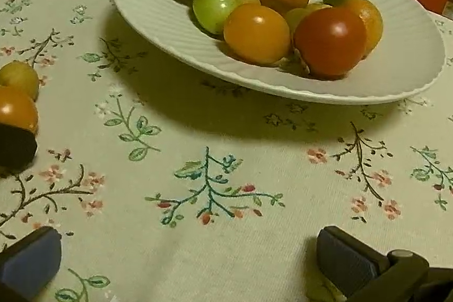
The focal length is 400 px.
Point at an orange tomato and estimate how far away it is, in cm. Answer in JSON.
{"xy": [255, 29], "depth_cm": 19.2}
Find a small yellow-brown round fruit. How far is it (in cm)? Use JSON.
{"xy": [19, 75], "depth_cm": 19.0}
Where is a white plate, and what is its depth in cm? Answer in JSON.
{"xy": [408, 58], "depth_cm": 20.5}
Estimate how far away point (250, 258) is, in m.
0.146
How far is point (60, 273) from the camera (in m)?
0.142
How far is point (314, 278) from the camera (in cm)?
14.0
